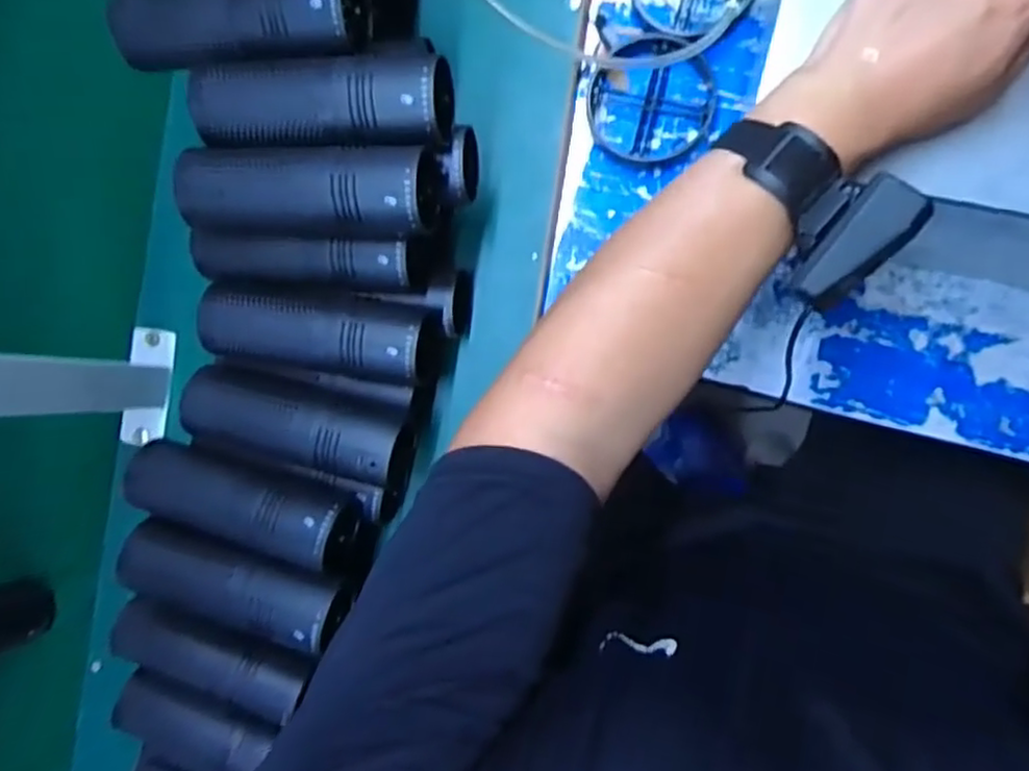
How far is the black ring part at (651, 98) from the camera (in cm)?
55.6
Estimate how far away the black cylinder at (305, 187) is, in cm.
45.4
